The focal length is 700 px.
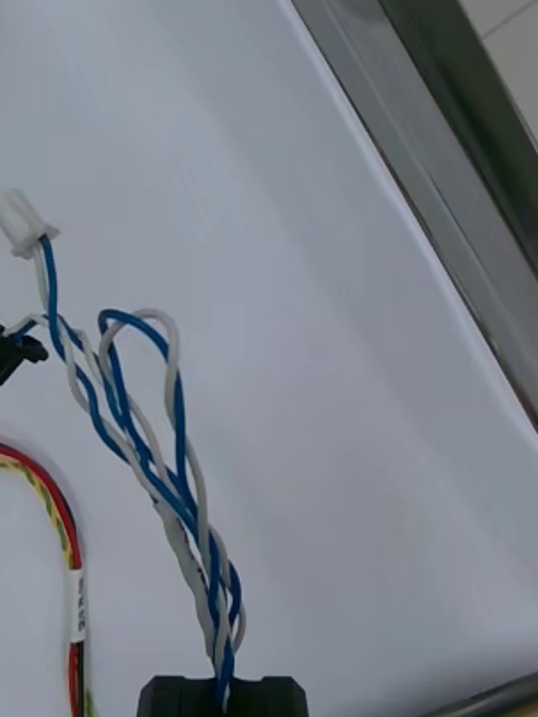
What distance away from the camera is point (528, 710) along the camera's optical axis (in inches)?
7.68

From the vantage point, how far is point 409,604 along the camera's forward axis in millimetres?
195

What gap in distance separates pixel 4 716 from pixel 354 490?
0.130 m

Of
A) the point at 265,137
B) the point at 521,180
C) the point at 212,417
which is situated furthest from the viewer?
the point at 212,417

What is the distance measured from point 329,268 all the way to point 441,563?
0.282 ft

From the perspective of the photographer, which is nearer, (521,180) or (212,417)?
(521,180)

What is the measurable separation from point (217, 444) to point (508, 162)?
0.315ft

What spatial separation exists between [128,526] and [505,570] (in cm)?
10.2

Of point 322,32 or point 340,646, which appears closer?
point 322,32

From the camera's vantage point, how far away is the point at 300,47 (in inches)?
6.06

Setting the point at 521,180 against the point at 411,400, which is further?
the point at 411,400

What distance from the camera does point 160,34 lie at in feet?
0.503

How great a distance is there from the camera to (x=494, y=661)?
200 millimetres

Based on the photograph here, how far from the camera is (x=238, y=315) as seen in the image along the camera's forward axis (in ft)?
0.564

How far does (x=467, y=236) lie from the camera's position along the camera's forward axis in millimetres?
152

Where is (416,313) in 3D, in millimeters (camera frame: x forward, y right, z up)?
(172, 35, 11)

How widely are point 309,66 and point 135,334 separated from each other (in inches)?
2.93

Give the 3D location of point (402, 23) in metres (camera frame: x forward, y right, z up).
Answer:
(0.127, 0.024, 0.060)

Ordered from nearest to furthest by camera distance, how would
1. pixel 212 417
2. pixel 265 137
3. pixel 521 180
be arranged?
pixel 521 180
pixel 265 137
pixel 212 417

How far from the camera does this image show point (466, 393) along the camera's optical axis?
6.98 inches

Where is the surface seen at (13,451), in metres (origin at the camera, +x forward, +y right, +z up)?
(0.182, -0.068, -0.025)

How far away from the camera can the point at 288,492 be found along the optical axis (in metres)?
0.186

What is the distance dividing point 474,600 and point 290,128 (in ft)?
0.439
